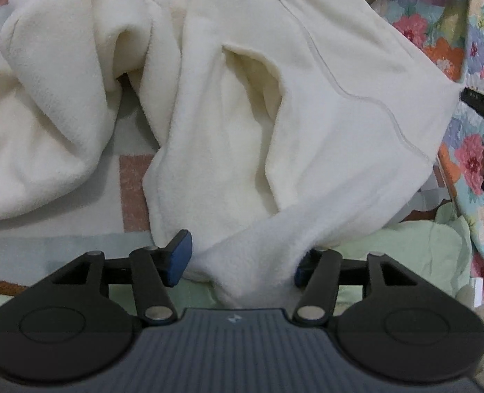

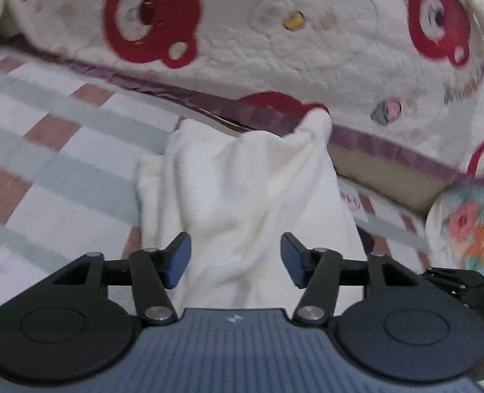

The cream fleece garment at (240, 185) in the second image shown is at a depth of 0.25 meters.
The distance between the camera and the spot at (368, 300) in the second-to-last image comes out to 0.06 meters.
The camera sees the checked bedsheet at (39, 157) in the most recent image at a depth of 0.25 meters.
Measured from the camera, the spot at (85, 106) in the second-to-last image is 0.11 meters away.
